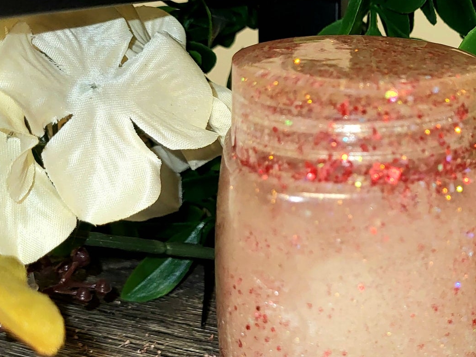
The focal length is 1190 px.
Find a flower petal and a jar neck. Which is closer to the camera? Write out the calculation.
Flower petal: pixel (102, 167), depth ≈ 26.7 cm
Jar neck: pixel (357, 148), depth ≈ 22.7 cm
Depths: 22.7 < 26.7
Closer to the camera: jar neck
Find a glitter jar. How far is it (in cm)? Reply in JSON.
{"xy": [355, 264], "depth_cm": 23.3}
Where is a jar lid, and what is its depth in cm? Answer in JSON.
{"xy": [357, 109], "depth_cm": 22.5}
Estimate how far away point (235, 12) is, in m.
0.34
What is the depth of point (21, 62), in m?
0.27
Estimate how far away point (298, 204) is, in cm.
23.0
